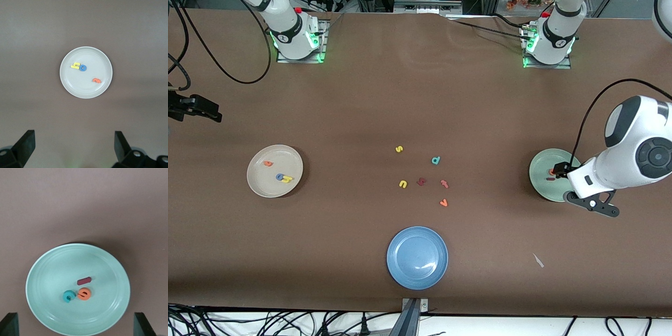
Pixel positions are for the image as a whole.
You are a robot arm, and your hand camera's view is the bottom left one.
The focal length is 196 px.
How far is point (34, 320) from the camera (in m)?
0.410
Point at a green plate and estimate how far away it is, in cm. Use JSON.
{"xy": [39, 293], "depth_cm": 38.0}
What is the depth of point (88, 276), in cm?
37.6
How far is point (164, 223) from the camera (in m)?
0.355
